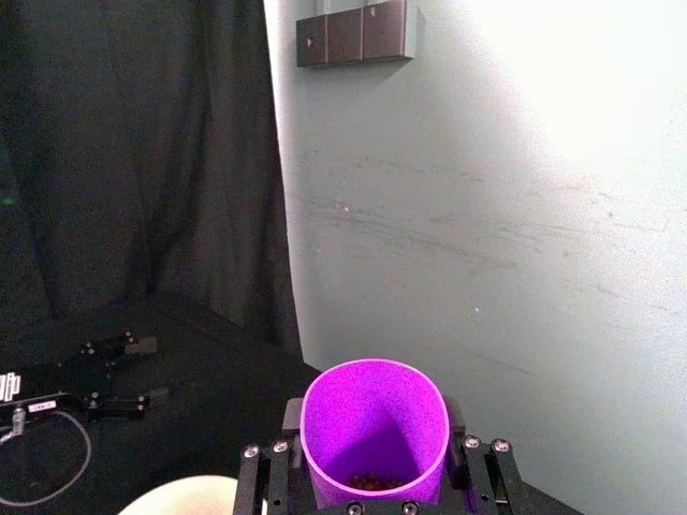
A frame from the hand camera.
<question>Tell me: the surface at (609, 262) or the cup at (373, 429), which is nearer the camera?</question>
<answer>the cup at (373, 429)</answer>
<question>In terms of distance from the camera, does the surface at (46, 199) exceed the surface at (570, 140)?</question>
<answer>yes</answer>
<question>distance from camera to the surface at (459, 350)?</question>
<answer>812 mm</answer>
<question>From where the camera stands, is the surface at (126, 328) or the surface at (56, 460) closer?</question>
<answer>the surface at (56, 460)</answer>
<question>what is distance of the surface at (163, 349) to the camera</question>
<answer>706 mm</answer>
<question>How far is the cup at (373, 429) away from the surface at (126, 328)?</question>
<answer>740 mm</answer>
